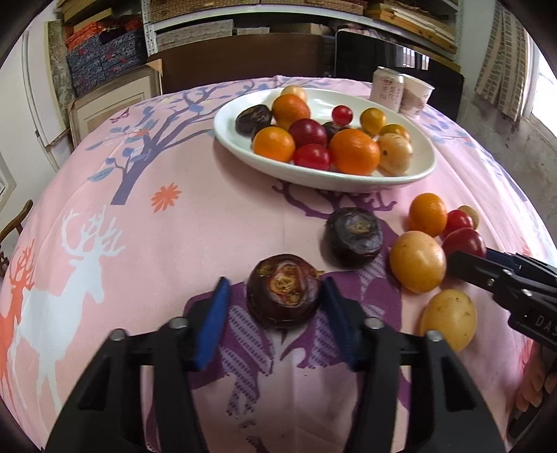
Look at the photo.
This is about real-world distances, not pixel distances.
The vector from point [188, 353] to point [205, 206] has a length of 125 millimetres.
Seen from the camera, point [235, 240] lies at a depth of 149 millimetres.
The picture puts point [457, 213] at a depth of 135 millimetres.
The scene depth at point [373, 289] is 125 millimetres.
In this image, the depth of point [415, 316] is roughly 110 millimetres.
The camera is separated from point [156, 312] by 114 millimetres.
The distance from the camera to point [188, 353] is 63 millimetres.
